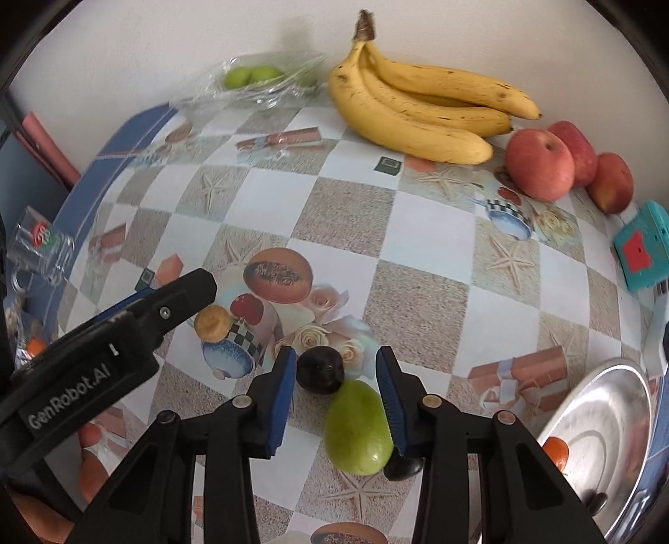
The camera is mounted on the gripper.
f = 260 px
The picture puts the spot at (x=130, y=180) at a depth of 9.6 inches.
Taking depth into account, the spot at (x=270, y=127) and the spot at (x=509, y=206) are 10.4 inches apart.
The z-distance from the camera to the spot at (x=282, y=334) is 6.5 inches.
From the lens, the spot at (x=421, y=114) is about 7.6 inches away.
The z-distance from the camera to the spot at (x=495, y=121) is 6.9 inches.
Of the spot at (x=270, y=127) and the spot at (x=140, y=423), the more remote from the camera is the spot at (x=270, y=127).
